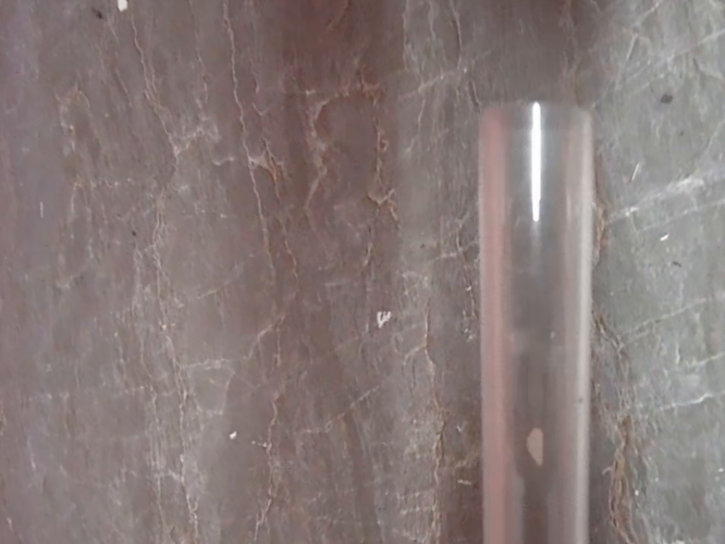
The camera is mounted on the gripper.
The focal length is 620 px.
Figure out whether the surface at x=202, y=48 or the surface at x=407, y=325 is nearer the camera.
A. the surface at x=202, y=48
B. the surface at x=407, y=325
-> B
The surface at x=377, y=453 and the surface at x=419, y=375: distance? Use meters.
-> 0.028 metres.
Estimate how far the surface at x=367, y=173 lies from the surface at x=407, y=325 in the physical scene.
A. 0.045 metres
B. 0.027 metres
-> A
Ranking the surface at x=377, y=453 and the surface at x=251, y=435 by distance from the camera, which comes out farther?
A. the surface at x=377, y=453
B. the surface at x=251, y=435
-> B
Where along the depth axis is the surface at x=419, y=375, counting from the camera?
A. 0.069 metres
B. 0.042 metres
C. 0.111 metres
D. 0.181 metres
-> D
